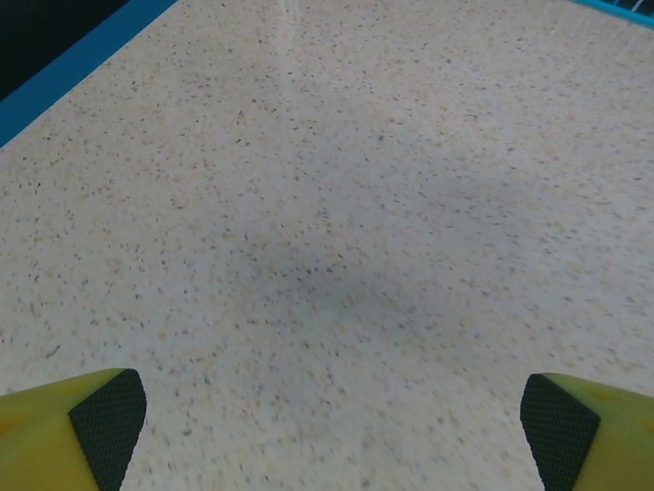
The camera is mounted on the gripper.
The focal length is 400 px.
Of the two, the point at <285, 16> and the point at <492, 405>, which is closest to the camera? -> the point at <492, 405>
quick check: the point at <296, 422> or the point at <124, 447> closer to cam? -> the point at <124, 447>
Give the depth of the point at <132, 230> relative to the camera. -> 9.8 in
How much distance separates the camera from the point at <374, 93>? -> 12.2 in
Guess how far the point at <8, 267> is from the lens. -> 9.2 in
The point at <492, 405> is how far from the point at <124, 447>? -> 7.4 in
